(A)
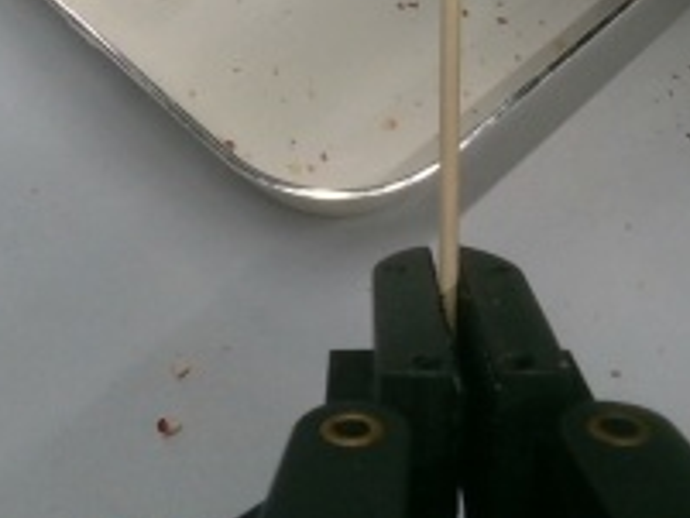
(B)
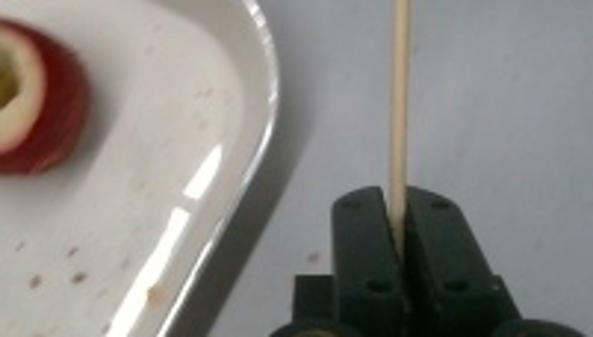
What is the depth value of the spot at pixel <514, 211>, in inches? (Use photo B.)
Looks like 5.3 in.

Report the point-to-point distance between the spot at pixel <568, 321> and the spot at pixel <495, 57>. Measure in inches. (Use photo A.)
Approximately 2.7 in.

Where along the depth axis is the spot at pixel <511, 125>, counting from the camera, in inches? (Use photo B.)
Depth: 5.4 in.

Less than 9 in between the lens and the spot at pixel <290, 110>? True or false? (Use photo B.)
true

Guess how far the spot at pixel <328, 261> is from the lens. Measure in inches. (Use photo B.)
Somewhere near 5.3 in.

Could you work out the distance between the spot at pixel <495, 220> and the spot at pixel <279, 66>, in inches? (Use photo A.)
Straight line: 2.4 in.

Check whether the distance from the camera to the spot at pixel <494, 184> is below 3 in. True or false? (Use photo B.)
false

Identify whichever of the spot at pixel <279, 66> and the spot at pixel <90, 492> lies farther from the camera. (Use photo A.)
The spot at pixel <279, 66> is more distant.

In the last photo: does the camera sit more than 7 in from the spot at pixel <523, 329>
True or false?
false

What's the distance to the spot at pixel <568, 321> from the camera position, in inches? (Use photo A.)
It's 5.9 in away.

